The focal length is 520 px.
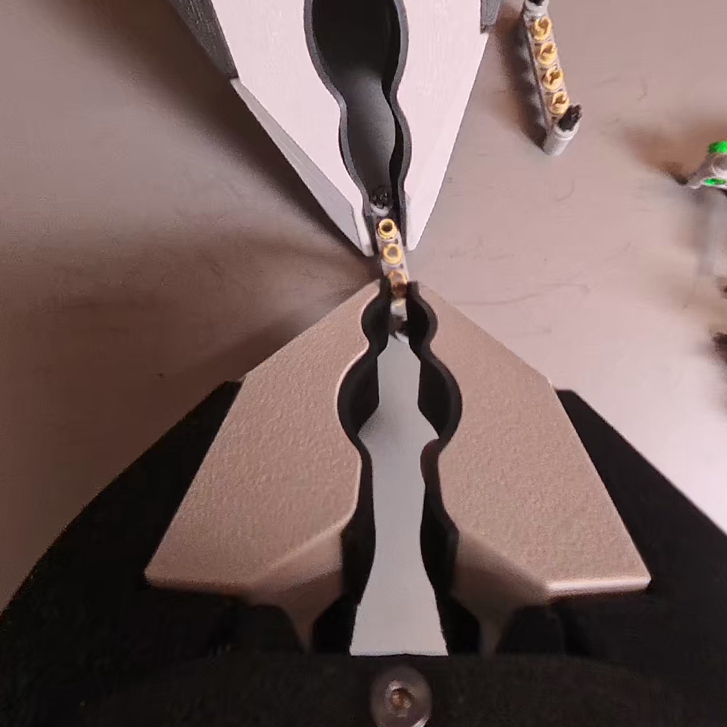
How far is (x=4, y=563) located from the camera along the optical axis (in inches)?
7.37

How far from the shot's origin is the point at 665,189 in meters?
0.161

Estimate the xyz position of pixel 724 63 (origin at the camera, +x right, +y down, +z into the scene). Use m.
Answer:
(0.120, -0.100, 0.158)

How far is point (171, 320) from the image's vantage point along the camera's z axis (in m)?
0.180

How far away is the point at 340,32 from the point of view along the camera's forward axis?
0.565 feet

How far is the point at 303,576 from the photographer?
0.226ft

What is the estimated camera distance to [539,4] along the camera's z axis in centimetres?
14.9

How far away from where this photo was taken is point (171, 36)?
178mm

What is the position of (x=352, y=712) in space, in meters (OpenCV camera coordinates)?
(-0.001, 0.032, 0.051)

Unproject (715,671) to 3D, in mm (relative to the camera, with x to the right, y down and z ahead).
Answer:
(38, 33, 55)

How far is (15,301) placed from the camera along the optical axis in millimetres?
186

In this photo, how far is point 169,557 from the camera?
7.0cm

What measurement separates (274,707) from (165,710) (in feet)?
0.033
